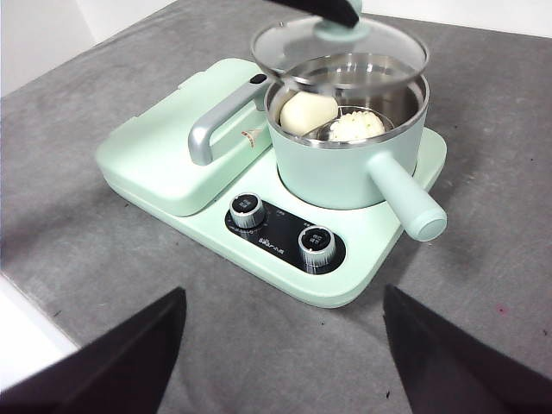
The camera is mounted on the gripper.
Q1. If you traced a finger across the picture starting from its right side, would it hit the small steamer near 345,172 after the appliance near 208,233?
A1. No

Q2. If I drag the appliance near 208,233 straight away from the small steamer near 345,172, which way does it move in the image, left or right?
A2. Left

